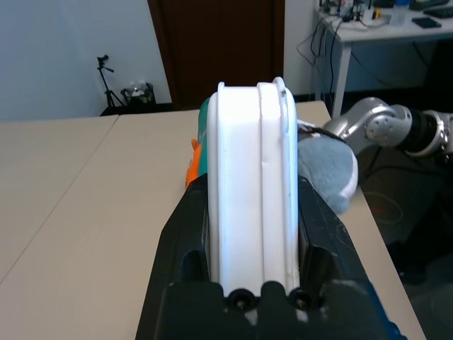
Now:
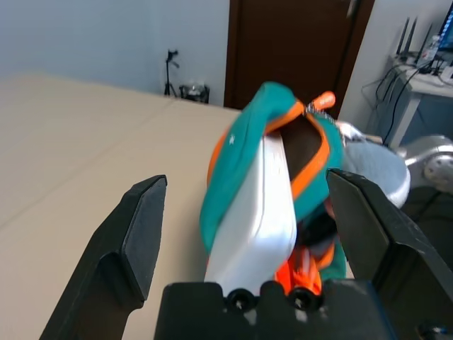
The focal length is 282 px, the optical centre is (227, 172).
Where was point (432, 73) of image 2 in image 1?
[355, 18]
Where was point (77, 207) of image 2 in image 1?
[59, 259]
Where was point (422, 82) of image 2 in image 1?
[349, 30]
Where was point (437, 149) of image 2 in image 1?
[371, 111]
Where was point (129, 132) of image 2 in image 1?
[85, 164]
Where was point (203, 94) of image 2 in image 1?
[147, 93]
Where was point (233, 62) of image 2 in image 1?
[167, 53]
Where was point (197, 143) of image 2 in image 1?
[156, 155]
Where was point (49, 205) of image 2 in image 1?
[29, 267]
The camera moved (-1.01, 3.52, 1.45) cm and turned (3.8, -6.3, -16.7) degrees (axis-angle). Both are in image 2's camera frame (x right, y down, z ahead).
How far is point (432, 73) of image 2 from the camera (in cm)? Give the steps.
Same point in image 1: (355, 18)
Lens distortion: small
Without the rotation = (355, 18) rotated by (-3.8, 6.3, 16.7) degrees = (428, 81)
Shift in y = 81 − 73 = 8 px, too small to triangulate
Depth by eye ≈ 139.8 cm
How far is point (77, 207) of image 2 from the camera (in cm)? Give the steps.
Same point in image 1: (59, 259)
Lens distortion: small
Without the rotation = (59, 259) rotated by (-3.8, 6.3, 16.7) degrees = (77, 228)
Shift in y = 228 − 207 = 21 px
Pixels from centre = 228 − 172 = 56 px
Depth = (focal length × move down − pixels from centre × move ahead) / shift = (282 × 3.52 − 56 × 1.45) / 21 = (992.64 − 81.2) / 21 = 911.44 / 21 = 43.4 cm
